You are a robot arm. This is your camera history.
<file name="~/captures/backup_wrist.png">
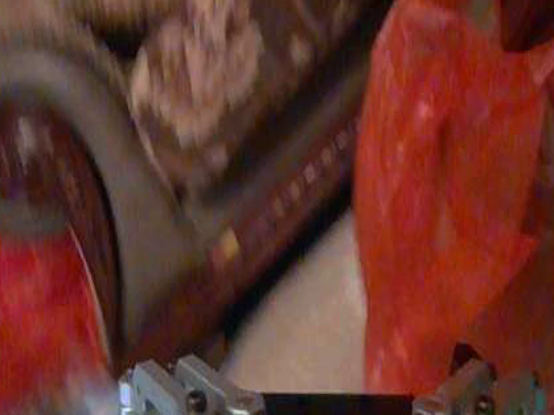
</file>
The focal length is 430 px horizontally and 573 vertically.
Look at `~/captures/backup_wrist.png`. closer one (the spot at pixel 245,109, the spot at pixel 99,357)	spot at pixel 245,109
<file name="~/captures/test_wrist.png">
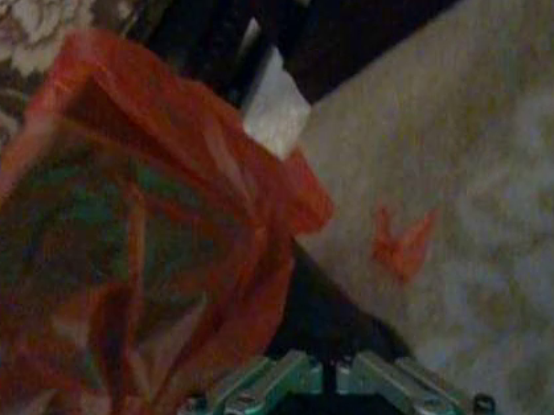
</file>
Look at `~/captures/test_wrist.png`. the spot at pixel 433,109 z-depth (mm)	469
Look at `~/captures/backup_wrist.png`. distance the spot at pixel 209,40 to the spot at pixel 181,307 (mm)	387
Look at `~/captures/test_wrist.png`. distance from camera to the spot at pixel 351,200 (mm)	513
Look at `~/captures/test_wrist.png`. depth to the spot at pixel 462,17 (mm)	507
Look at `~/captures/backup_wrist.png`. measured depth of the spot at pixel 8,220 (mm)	780
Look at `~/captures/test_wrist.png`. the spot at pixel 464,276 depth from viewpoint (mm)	331
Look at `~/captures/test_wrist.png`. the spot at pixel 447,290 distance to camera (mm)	339
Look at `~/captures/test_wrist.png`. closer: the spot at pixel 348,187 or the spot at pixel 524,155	spot at pixel 524,155
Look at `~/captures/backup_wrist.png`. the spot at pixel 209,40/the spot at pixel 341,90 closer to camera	spot at pixel 209,40
